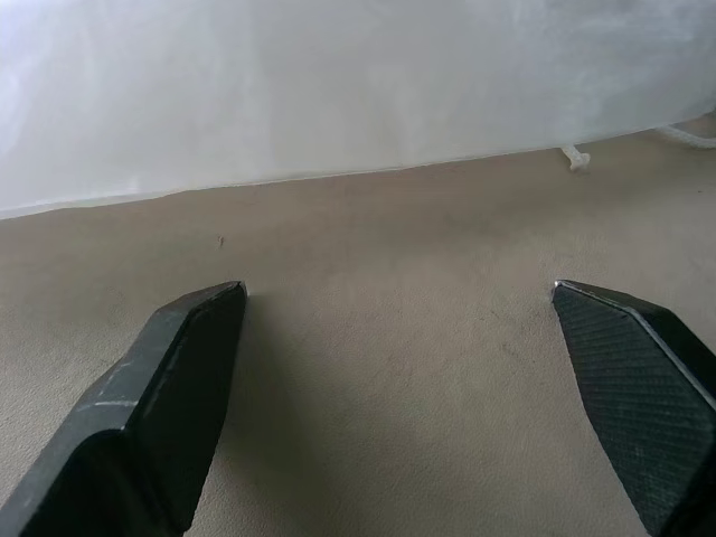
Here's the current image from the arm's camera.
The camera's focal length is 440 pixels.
The depth of point (316, 467) is 8 centimetres.
Point (450, 382) appears at a camera distance of 10 centimetres.
The distance from the camera to point (460, 255) is 12 centimetres.
Of the pair point (575, 490) and point (535, 280), the one farther out is point (535, 280).
